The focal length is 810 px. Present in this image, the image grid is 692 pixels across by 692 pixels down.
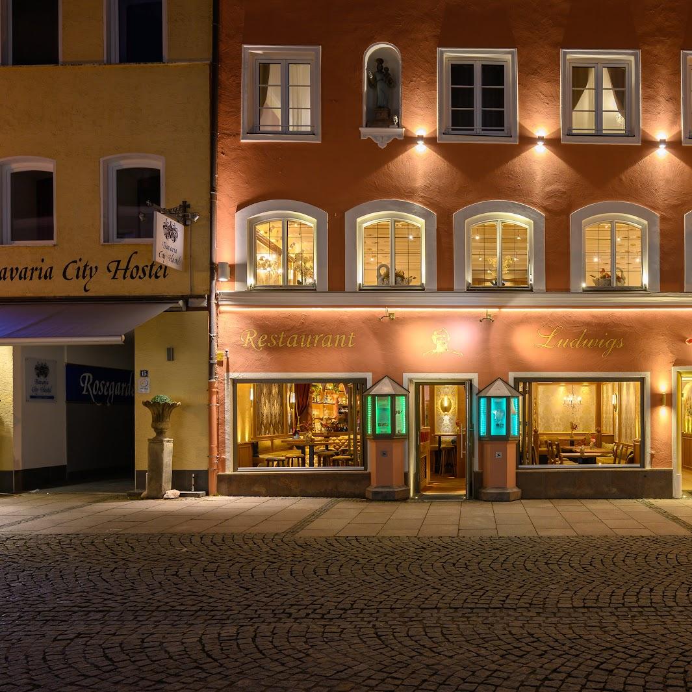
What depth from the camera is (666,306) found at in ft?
49.4

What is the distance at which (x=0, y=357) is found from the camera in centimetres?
1563

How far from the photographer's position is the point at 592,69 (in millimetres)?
15500

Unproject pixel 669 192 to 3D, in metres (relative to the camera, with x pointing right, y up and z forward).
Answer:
(6.08, 2.90, 15.25)

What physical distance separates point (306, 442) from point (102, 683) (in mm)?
9776

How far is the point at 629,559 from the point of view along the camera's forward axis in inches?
376

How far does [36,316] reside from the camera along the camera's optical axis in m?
14.8

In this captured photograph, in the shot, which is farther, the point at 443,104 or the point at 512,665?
the point at 443,104

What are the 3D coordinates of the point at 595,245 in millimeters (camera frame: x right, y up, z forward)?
(4730, 1897, 15375)

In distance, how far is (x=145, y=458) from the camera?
15.2 meters

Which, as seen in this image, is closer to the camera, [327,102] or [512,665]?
[512,665]

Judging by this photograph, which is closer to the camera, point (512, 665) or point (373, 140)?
point (512, 665)

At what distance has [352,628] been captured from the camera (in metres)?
6.97

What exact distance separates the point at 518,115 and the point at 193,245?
6.59m

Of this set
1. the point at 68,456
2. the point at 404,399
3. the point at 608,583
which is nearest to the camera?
the point at 608,583

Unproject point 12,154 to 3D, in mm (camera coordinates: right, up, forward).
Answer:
(-6373, 3658, 15477)

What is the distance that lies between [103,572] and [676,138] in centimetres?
1268

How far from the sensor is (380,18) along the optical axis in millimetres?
15297

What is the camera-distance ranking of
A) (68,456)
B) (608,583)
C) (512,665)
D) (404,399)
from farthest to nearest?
(68,456)
(404,399)
(608,583)
(512,665)

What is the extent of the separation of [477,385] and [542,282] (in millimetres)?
2274

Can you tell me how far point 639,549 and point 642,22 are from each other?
10233 mm

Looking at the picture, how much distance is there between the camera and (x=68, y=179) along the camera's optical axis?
50.5 ft

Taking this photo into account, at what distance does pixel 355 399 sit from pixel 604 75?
7.82 meters
